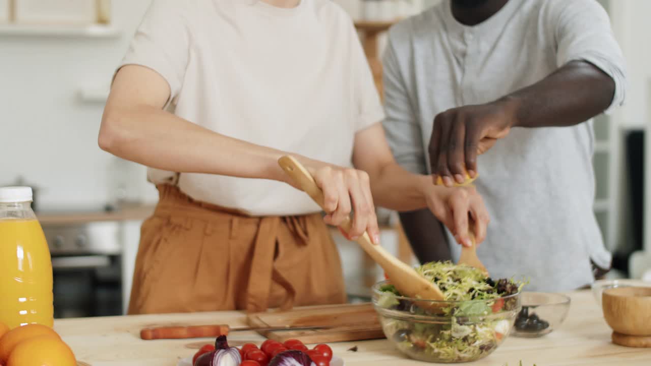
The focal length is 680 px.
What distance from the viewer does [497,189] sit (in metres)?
1.54

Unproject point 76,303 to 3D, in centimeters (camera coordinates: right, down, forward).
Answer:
(-113, 54, 308)

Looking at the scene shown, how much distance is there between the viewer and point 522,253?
1.54 metres

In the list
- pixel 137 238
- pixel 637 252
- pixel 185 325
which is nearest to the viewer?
pixel 185 325

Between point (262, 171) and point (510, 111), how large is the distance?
451 millimetres

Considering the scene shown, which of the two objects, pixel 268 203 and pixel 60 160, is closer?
pixel 268 203

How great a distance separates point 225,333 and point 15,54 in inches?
119

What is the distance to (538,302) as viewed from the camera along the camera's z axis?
1.13 meters

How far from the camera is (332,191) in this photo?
92 cm

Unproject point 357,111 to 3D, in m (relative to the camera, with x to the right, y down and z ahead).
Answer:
(0.07, -0.16, 1.49)

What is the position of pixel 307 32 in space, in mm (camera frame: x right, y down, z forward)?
(-36, -312, 1410)

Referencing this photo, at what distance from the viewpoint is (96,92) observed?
3.49 meters

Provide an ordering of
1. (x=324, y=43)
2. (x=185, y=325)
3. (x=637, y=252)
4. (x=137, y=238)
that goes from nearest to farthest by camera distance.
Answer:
(x=185, y=325) → (x=324, y=43) → (x=137, y=238) → (x=637, y=252)

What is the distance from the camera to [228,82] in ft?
4.28

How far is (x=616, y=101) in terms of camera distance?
129 centimetres

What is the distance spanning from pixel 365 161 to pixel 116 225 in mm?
1902

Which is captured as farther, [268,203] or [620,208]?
[620,208]

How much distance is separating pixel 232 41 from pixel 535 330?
29.9 inches

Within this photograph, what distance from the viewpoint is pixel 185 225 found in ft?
4.40

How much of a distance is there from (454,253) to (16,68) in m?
2.83

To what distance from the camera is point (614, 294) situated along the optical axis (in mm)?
1078

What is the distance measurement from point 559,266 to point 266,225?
26.6 inches

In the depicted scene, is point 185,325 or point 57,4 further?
point 57,4
